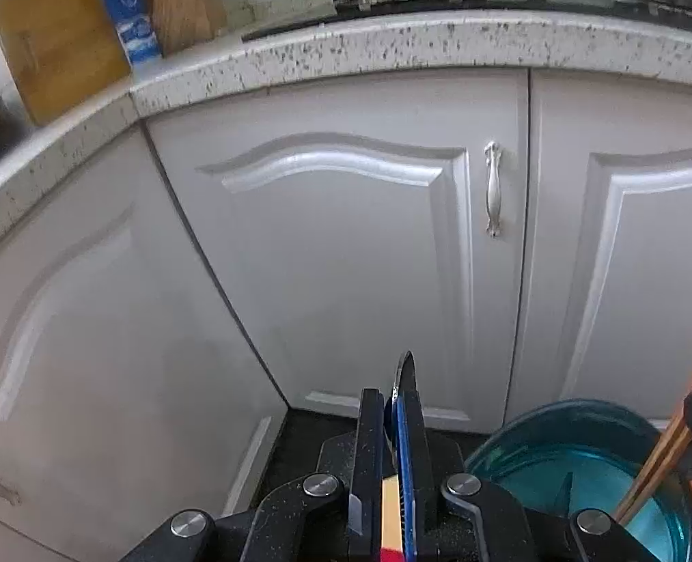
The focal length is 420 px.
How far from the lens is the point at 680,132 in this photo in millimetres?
283

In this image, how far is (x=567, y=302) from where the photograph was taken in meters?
0.47

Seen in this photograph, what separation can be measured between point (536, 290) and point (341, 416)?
542mm

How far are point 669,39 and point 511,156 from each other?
0.19m

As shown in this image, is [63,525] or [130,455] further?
[130,455]

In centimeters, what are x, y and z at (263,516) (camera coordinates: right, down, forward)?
(-1.7, 4.5, 7.1)

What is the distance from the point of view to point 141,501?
1.561ft

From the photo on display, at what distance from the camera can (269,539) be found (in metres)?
0.06

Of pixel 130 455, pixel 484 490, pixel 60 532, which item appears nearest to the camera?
pixel 484 490

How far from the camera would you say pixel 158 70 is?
482 millimetres

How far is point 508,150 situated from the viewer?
36.8 centimetres

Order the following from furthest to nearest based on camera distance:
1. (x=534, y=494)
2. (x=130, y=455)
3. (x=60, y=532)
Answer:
(x=130, y=455), (x=60, y=532), (x=534, y=494)

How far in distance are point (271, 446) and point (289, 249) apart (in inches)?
18.53

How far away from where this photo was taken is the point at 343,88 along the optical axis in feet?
1.23

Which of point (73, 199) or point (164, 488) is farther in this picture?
point (164, 488)

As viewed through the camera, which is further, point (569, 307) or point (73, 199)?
point (569, 307)

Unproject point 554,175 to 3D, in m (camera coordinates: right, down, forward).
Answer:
(0.202, -0.107, 0.370)

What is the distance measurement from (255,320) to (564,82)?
0.57 meters

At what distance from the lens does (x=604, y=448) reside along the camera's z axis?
6.03 inches

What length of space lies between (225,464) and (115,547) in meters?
0.28

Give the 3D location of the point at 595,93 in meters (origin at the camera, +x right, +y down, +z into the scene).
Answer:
(0.215, -0.171, 0.298)

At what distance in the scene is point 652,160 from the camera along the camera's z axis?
0.32 m

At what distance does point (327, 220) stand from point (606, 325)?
1.261 ft
